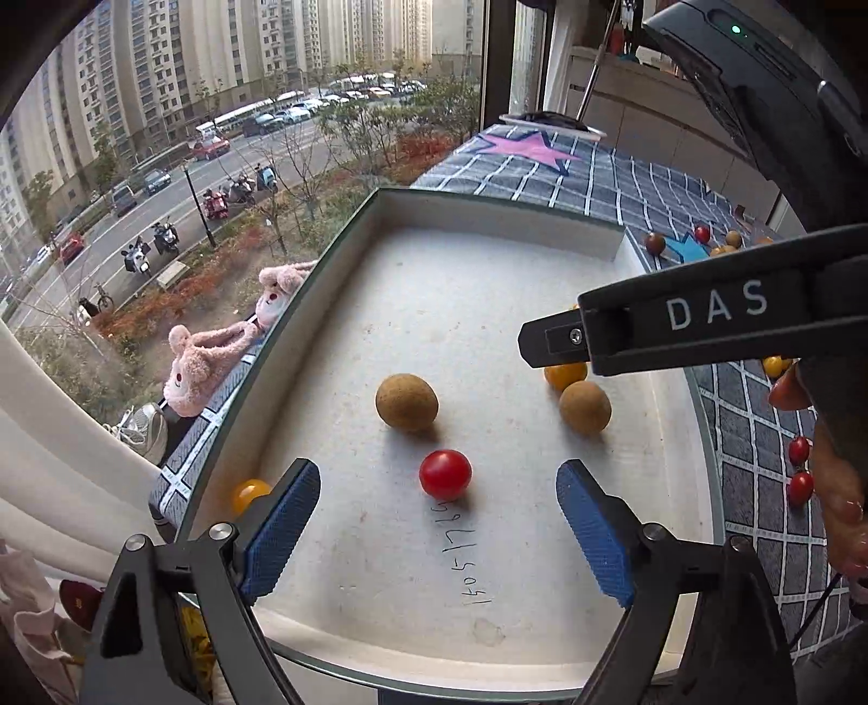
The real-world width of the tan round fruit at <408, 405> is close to 1.1 inches.
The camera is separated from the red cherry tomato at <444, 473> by 4.7 inches.
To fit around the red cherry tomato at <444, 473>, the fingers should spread 0.8 inches.
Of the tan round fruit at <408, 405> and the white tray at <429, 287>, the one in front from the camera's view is the tan round fruit.
